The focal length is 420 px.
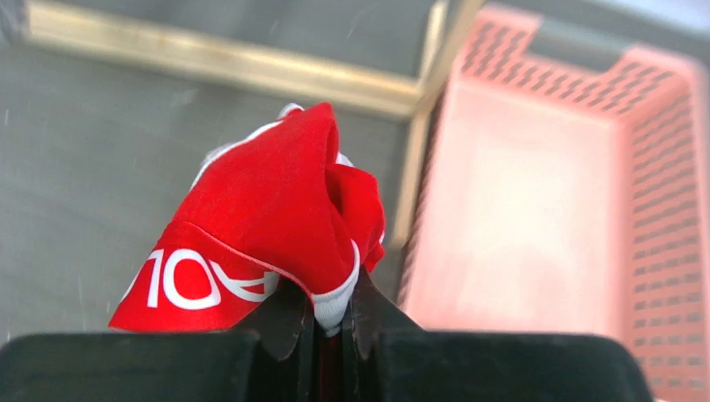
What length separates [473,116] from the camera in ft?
1.402

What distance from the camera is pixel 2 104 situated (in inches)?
14.76

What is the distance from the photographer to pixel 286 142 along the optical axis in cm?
12.2

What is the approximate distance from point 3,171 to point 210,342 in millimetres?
437

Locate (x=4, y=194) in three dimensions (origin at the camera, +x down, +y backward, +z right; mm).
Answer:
(-6, -344, -301)

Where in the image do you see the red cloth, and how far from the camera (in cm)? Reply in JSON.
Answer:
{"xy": [261, 208], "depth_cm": 10.6}

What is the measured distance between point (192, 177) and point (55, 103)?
6.03 inches

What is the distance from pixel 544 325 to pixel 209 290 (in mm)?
323

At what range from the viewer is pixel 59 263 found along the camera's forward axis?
32.9 centimetres

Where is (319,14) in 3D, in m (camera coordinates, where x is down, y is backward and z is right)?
(-0.203, -0.459, -0.039)

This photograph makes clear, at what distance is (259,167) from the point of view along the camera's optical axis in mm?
118

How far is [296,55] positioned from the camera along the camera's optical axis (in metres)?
0.433

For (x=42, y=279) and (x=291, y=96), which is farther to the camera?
(x=291, y=96)

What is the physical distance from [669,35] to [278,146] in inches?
22.50

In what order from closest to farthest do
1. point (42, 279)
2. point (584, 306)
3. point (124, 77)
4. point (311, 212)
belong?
1. point (311, 212)
2. point (42, 279)
3. point (584, 306)
4. point (124, 77)

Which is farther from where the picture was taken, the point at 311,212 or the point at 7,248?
the point at 7,248

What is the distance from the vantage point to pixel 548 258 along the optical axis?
379 millimetres

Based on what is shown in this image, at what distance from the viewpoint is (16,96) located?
37.9 centimetres
